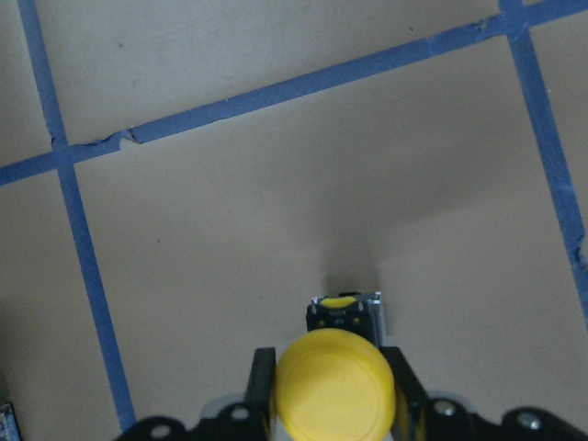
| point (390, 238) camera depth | 8.2 inches |
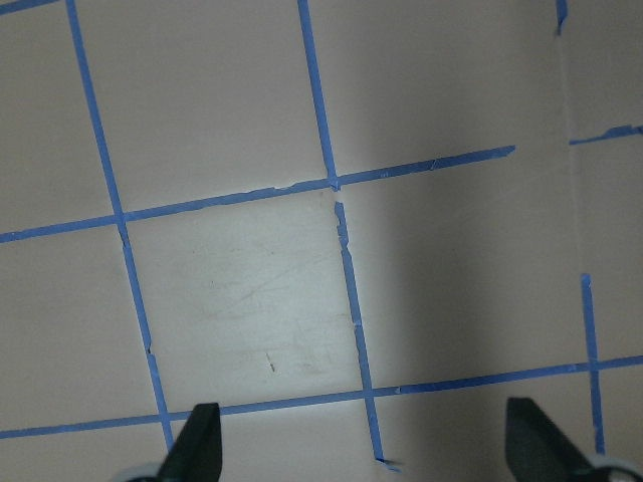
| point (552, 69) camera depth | 17.9 inches |
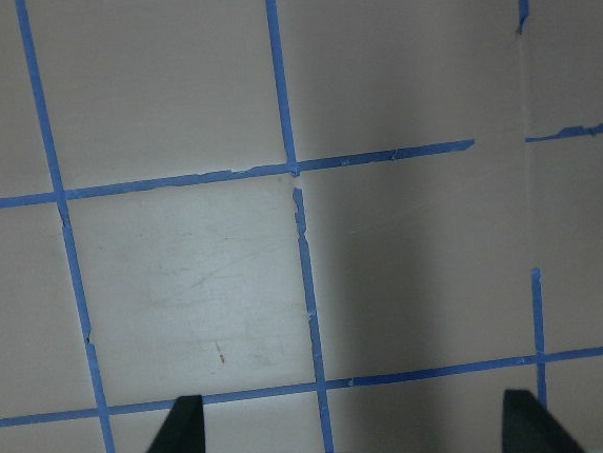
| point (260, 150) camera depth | 19.6 inches |
